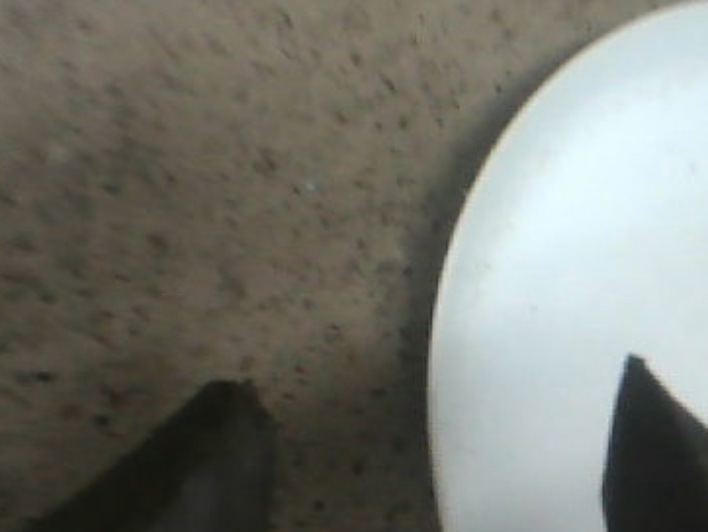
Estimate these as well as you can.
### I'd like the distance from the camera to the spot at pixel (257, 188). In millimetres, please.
193

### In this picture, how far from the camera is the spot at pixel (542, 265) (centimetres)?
19.4

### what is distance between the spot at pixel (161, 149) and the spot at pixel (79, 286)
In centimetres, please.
3.1

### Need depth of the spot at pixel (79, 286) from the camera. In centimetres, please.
18.0

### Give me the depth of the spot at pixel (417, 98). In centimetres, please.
20.6

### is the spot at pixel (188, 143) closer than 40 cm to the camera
yes

